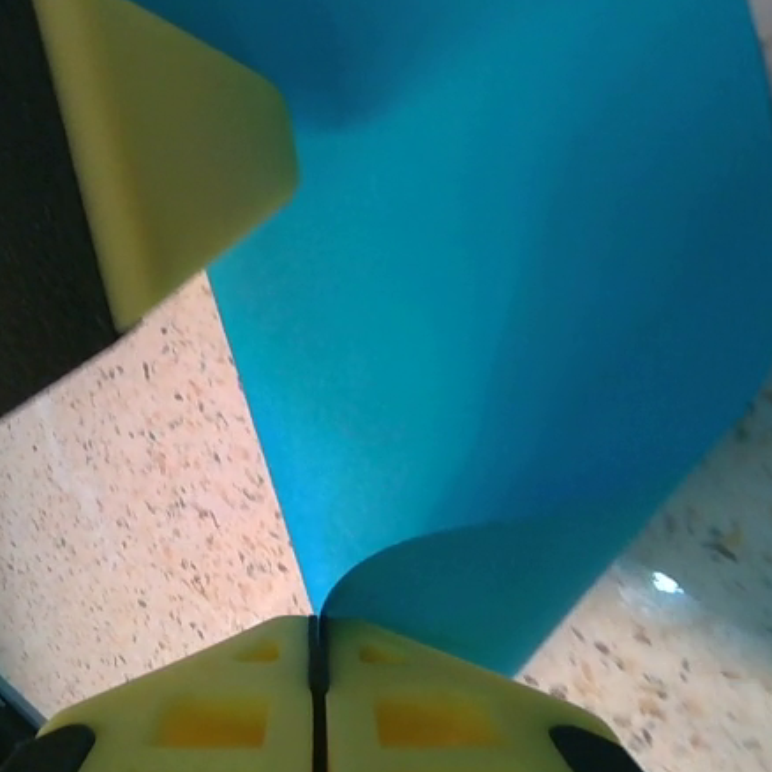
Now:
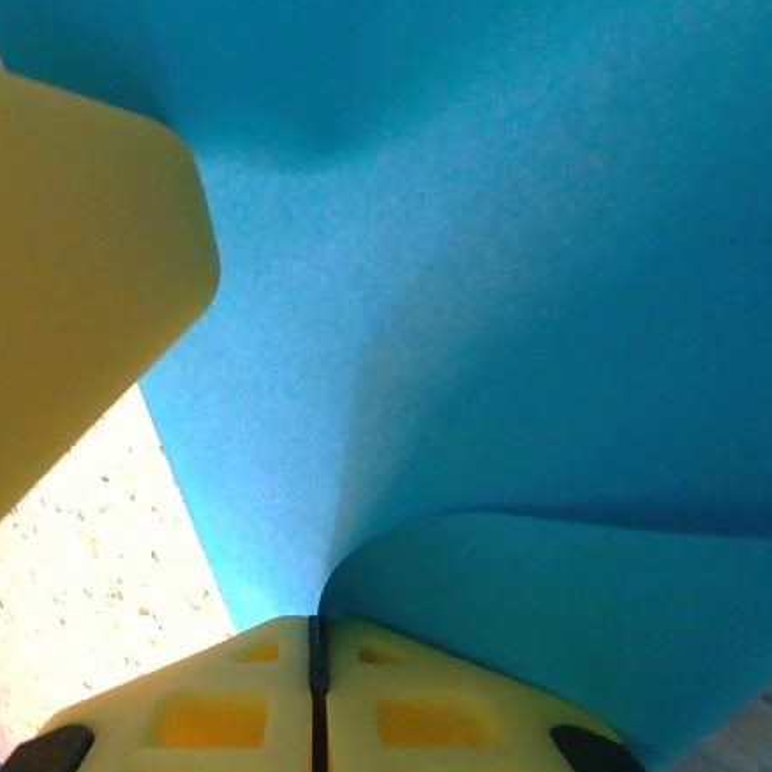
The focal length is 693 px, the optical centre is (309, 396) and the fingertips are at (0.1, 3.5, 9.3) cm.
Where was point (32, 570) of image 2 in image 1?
[100, 499]
